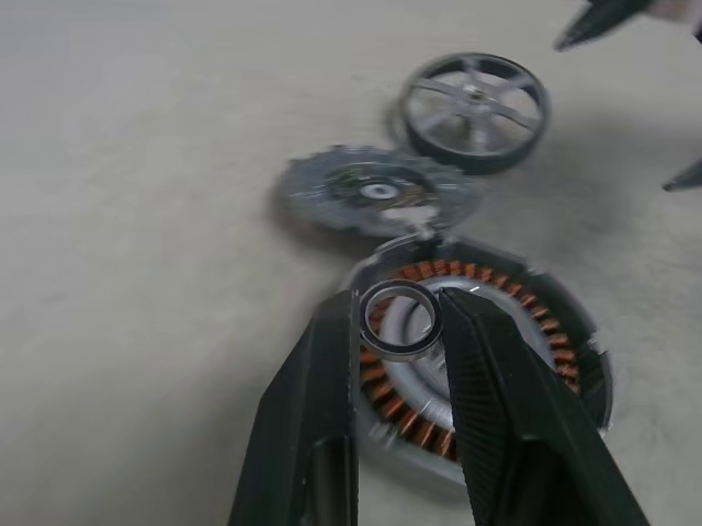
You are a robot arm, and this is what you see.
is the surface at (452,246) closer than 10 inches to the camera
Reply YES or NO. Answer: YES
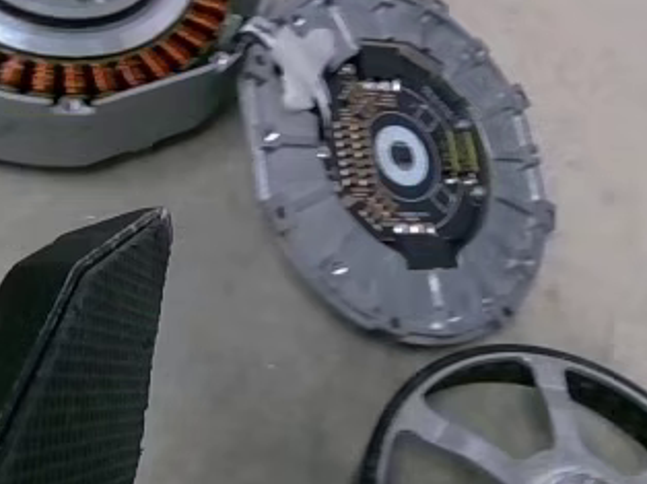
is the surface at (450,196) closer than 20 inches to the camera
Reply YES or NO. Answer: YES
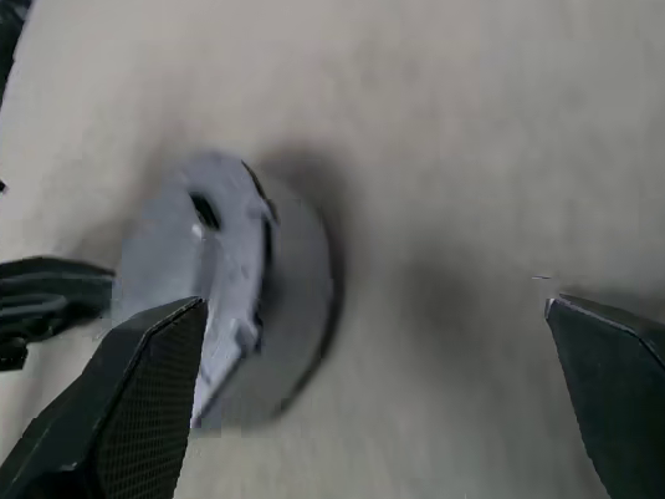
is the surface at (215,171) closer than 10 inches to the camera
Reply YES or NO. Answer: YES
